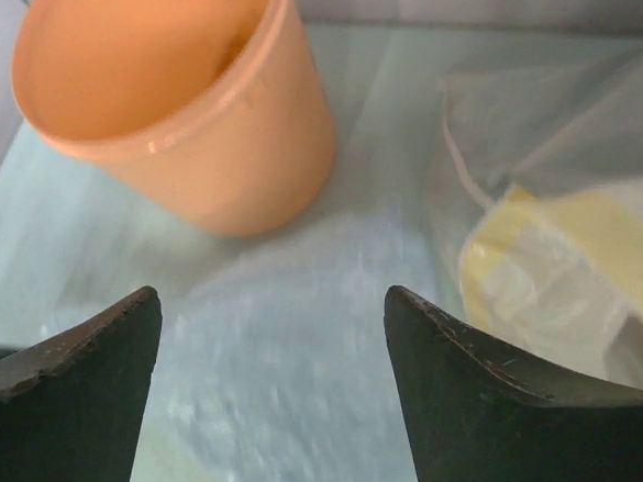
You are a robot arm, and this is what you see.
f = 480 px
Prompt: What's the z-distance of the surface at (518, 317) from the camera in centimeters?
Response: The camera is 31.7 cm from the surface at (518, 317).

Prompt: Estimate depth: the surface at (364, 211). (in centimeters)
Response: Depth: 51.2 cm.

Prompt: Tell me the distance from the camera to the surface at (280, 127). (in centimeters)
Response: Looks like 38.0 cm.

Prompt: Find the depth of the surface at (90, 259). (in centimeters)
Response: 58.1 cm or so.

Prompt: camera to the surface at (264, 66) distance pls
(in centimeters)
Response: 31.9 cm or so.

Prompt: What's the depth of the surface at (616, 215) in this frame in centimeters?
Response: Roughly 23.9 cm from the viewpoint.

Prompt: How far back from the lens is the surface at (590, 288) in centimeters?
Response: 28.7 cm.

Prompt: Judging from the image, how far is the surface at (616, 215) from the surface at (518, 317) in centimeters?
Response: It's about 10.0 cm.

